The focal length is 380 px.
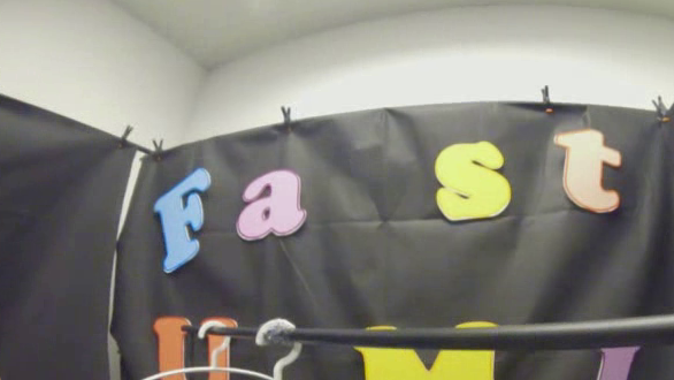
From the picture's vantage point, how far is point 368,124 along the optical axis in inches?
47.53

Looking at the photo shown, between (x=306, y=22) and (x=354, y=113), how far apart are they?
2.326 metres

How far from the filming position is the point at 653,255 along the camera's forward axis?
658 millimetres

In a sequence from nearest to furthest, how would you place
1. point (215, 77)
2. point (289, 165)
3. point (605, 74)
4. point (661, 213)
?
point (661, 213)
point (289, 165)
point (605, 74)
point (215, 77)

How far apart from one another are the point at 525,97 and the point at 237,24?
9.109 ft

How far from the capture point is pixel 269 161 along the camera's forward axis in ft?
4.051

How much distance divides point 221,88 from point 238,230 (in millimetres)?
2578

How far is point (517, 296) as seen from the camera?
724 millimetres

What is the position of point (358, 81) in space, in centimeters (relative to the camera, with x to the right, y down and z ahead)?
(12.0, -87.6, 250.6)

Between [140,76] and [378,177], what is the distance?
2.683 metres

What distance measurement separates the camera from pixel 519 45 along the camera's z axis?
220.0 centimetres

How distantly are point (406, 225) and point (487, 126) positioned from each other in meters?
0.458

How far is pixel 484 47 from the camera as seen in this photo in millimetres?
2283

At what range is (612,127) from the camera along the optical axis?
3.098ft

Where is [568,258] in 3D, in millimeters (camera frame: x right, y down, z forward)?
(536, 153, 727)

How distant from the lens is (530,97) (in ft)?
3.793

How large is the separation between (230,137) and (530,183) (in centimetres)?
105.3

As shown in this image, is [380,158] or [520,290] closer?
[520,290]

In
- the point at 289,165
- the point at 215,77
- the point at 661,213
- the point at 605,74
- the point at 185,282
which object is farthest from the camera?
the point at 215,77

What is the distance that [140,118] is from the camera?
2636mm

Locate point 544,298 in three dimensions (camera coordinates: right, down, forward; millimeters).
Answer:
(463, 255, 697)

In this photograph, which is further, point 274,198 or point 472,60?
point 472,60

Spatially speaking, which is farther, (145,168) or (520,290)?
(145,168)
